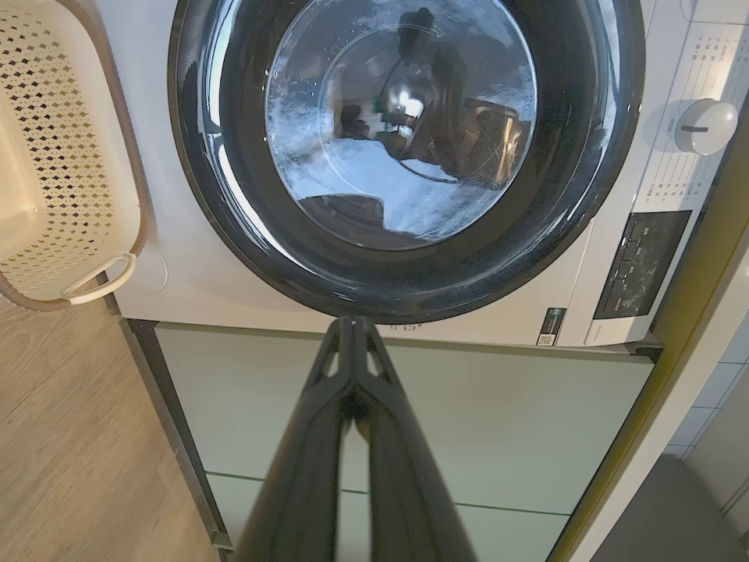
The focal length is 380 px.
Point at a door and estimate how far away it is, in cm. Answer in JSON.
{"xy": [402, 281], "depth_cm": 48.6}
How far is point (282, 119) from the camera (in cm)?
45.3
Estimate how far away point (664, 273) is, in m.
0.47
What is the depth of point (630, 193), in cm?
42.2
